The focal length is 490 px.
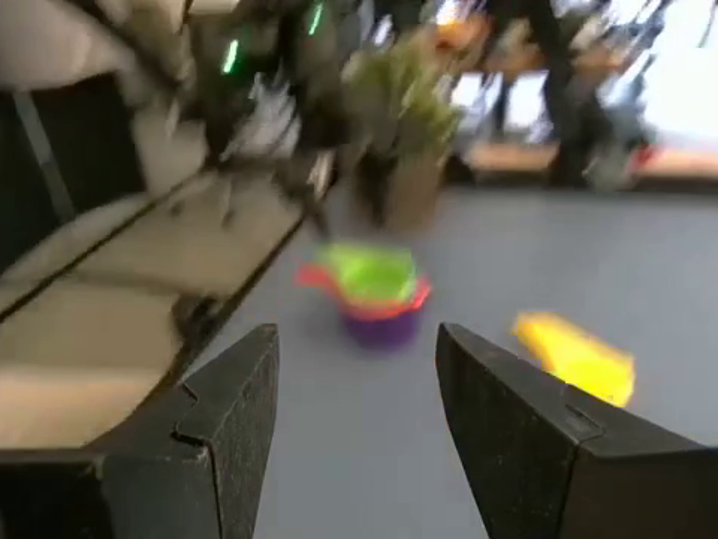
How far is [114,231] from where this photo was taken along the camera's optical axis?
2459 millimetres

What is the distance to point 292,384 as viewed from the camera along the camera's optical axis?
43.2 cm

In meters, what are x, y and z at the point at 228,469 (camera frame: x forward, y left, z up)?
(0.064, 0.017, -0.027)

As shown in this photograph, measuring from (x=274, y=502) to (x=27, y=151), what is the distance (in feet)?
8.36

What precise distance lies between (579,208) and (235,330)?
18.57 inches

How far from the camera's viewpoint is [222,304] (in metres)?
0.53

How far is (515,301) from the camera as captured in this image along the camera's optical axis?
0.51 m

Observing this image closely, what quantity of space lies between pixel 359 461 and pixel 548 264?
0.33m

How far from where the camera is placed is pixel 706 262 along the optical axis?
1.797 feet

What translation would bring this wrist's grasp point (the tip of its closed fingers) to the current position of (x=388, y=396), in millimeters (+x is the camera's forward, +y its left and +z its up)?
(306, -21, -88)

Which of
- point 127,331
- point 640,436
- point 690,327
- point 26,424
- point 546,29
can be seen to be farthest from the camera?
point 127,331

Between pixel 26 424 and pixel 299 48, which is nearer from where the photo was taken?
pixel 299 48

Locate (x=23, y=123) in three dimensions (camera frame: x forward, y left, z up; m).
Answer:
(2.185, 1.587, 0.690)

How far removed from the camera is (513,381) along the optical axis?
0.08m

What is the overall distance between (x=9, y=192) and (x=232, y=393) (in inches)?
105.83

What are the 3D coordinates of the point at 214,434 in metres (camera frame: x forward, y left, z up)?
(0.060, 0.018, -0.021)

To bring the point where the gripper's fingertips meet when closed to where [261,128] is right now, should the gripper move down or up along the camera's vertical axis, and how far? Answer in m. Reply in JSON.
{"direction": "up", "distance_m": 0.135}

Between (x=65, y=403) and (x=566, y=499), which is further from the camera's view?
(x=65, y=403)

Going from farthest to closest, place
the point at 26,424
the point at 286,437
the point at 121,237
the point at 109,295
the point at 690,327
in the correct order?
the point at 121,237, the point at 109,295, the point at 26,424, the point at 690,327, the point at 286,437

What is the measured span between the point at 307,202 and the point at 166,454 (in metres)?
0.40

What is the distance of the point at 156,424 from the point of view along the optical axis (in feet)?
0.20

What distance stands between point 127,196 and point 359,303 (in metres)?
2.74

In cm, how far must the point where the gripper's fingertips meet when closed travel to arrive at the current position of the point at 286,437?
30.5

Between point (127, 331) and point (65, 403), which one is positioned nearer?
point (65, 403)

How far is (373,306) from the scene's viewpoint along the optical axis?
429 millimetres

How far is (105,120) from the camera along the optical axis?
2533 mm

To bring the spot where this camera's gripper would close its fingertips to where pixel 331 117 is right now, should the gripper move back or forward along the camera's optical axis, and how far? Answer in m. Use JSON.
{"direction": "forward", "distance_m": 0.292}
